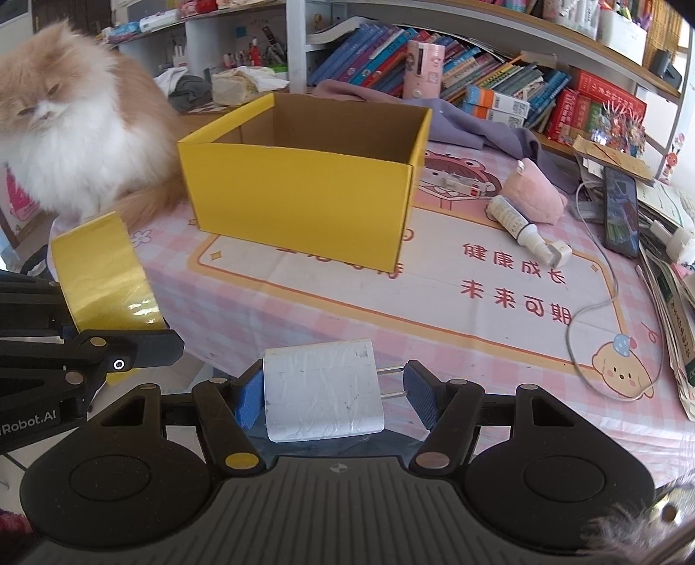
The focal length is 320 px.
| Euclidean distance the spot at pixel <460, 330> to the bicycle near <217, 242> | Not in view |
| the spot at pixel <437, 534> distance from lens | 3.5 centimeters |
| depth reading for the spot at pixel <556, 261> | 32.2 centimeters |
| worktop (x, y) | <435, 304> |
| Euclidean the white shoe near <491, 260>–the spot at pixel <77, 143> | Not in view |
